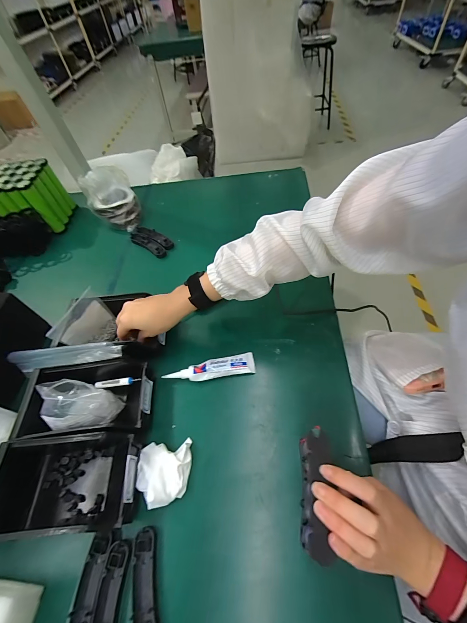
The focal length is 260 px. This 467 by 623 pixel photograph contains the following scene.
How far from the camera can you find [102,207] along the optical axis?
0.69 m

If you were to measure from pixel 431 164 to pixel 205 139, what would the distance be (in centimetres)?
100.7

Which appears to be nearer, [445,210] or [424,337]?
[445,210]

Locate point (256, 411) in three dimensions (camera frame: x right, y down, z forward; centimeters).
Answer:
(3.6, 15.3, 40.6)

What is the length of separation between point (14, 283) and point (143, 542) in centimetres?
67.1

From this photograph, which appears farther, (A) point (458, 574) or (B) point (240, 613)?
(B) point (240, 613)

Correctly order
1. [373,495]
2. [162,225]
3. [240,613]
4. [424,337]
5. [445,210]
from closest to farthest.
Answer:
[445,210] → [373,495] → [240,613] → [424,337] → [162,225]

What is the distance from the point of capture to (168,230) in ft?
2.31

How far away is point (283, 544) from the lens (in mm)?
318

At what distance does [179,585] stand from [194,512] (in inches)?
2.69

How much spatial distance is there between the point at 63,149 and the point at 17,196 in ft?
0.55

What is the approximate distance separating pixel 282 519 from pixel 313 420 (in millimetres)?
129

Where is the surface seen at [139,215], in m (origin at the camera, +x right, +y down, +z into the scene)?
(-0.265, -0.273, 0.747)

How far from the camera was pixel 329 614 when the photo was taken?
0.934 ft

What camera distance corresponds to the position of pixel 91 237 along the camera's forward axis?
728 mm

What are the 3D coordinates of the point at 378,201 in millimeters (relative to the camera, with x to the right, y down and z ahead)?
(144, -110, 262)

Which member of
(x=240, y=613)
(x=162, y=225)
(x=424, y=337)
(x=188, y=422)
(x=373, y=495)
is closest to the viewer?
(x=373, y=495)

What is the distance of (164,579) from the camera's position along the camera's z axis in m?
0.31

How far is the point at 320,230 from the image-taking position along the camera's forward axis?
0.30 metres

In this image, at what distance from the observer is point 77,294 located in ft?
2.46

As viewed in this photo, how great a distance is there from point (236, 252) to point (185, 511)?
355 millimetres

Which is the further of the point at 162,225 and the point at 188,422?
the point at 162,225

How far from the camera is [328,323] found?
1.544 ft
